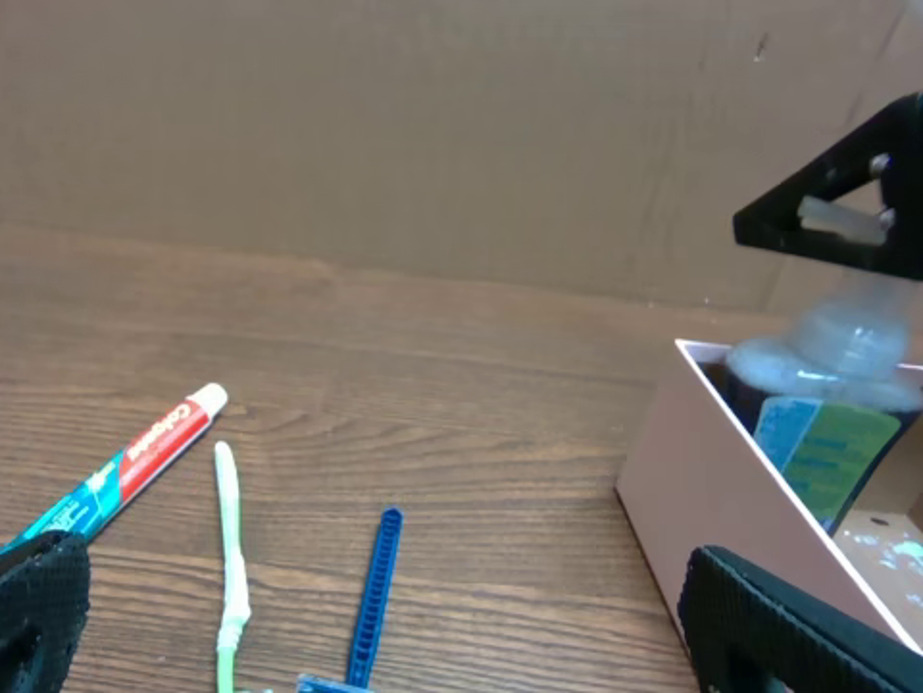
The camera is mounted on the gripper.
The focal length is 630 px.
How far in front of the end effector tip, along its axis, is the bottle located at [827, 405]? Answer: approx. 15.9 centimetres
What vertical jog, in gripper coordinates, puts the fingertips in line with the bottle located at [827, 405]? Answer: down 6.7 centimetres
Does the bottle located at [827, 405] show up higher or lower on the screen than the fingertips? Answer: higher
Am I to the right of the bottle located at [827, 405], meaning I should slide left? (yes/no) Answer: no
